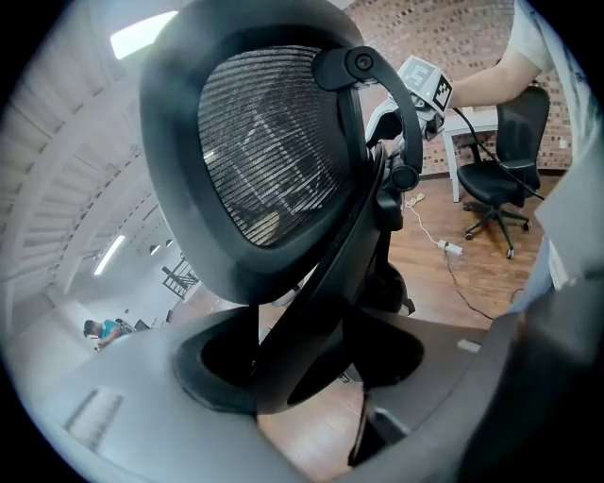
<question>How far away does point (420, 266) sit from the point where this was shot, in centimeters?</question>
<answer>about 96.9 cm</answer>
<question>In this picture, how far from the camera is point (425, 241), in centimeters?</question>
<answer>about 107.3 cm</answer>
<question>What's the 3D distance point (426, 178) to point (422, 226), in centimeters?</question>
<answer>about 102.1 cm</answer>
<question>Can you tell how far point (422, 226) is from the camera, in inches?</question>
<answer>about 46.4 in</answer>
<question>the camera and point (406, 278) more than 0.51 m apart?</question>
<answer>yes</answer>
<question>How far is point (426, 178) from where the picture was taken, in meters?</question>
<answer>about 1.578 m</answer>
